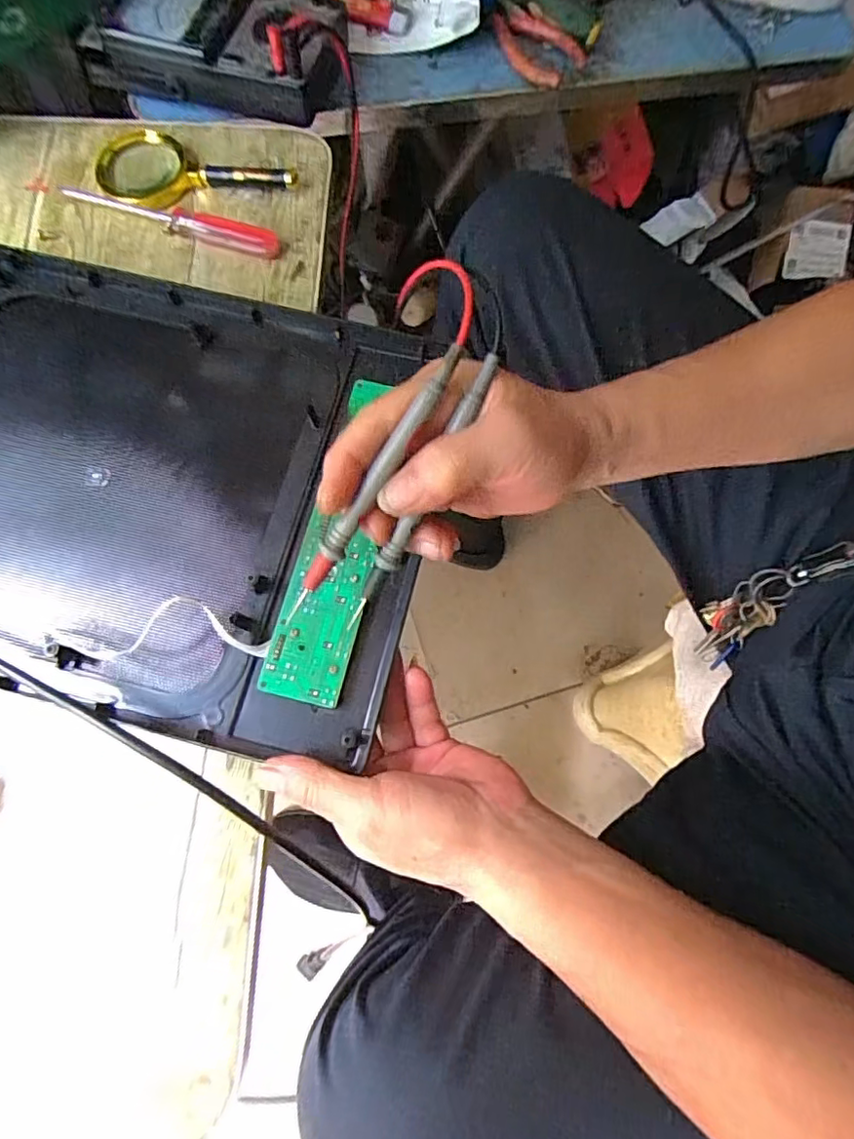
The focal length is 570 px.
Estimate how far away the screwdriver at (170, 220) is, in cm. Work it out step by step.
Opposite edges: (59, 192), (282, 247)
True size parallel to the image plane ≈ 16.7 cm
Size in the image = √((282 - 59)² + (247 - 192)²) = 230 px
Depth = focal length · true size / size in the image = 570 · 16.7 / 230 = 41.4 cm
